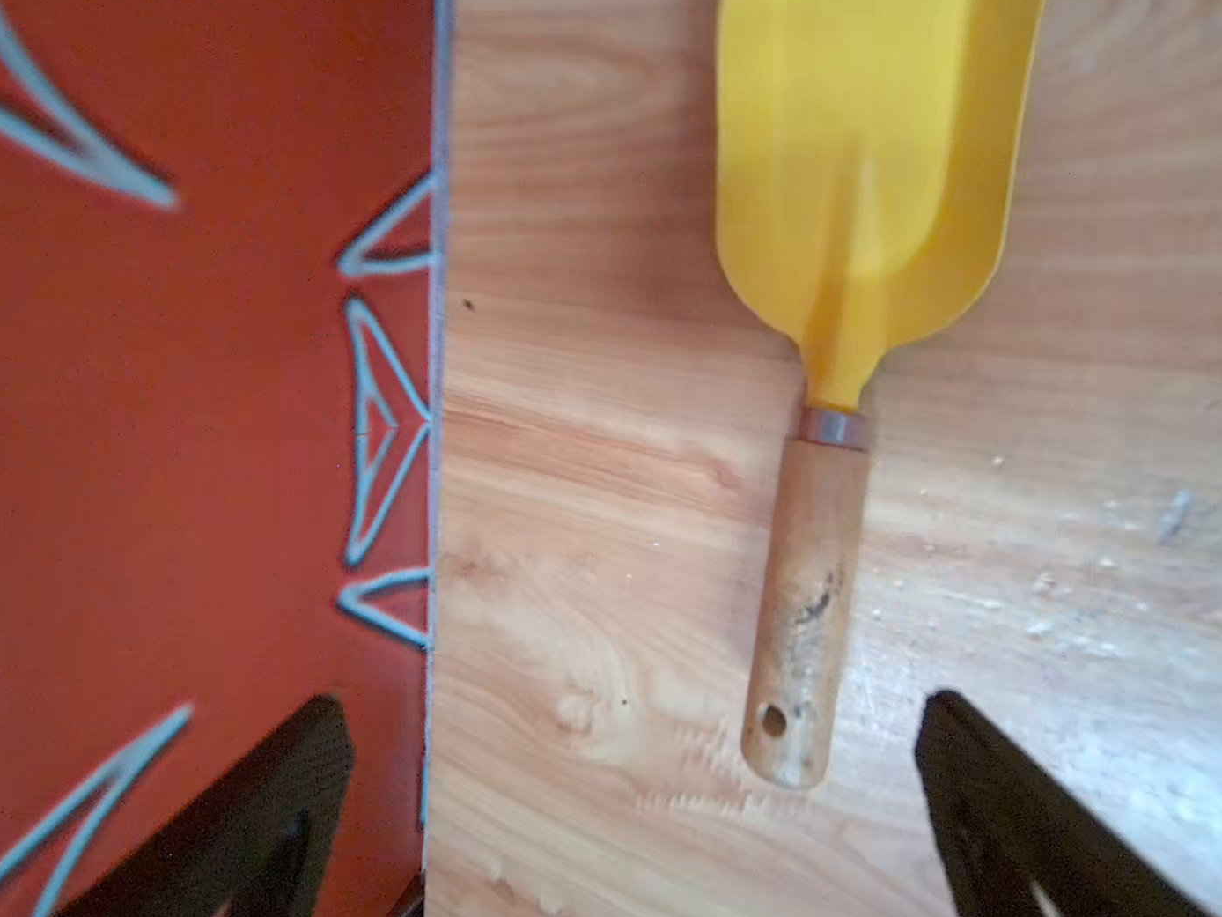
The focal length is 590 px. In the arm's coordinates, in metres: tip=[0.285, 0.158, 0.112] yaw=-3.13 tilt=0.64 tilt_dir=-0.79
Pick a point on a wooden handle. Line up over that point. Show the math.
Wooden handle: pixel (814, 527)
Spot straight below the gripper: (767, 561)
Offset right in the picture ≈ 0.018 m
Offset up in the picture ≈ 0.017 m
Picture right, in the arm's axes = (cos(yaw), sin(yaw)) = (cos(-3.13), sin(-3.13)) = (-1.000, -0.012)
Picture up, in the arm's axes = (-sin(yaw), cos(yaw)) = (0.012, -1.000)
Move = offset right × picture right + offset up × picture up = 0.018 × (-1.000, -0.012) + 0.017 × (0.012, -1.000) = (-0.018, -0.017) m
New position = tip + move = (0.285, 0.158) + (-0.018, -0.017) = (0.267, 0.141) m
Distance to move = √((-0.018)² + (-0.017)²) = 0.025 m
Lined up before moving (within 0.02 m)? 0.025 ≥ 0.02, so no
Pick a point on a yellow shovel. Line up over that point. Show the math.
Yellow shovel: pixel (873, 39)
Spot straight below the gripper: (767, 561)
Offset right in the picture ≈ 0.029 m
Offset up in the picture ≈ 0.129 m
Picture right, in the arm's axes = (cos(yaw), sin(yaw)) = (cos(-3.13), sin(-3.13)) = (-1.000, -0.012)
Picture up, in the arm's axes = (-sin(yaw), cos(yaw)) = (0.012, -1.000)
Move = offset right × picture right + offset up × picture up = 0.029 × (-1.000, -0.012) + 0.129 × (0.012, -1.000) = (-0.027, -0.129) m
New position = tip + move = (0.285, 0.158) + (-0.027, -0.129) = (0.258, 0.029) m
Distance to move = √((-0.027)² + (-0.129)²) = 0.132 m
Lined up before moving (within 0.02 m)? 0.132 ≥ 0.02, so no
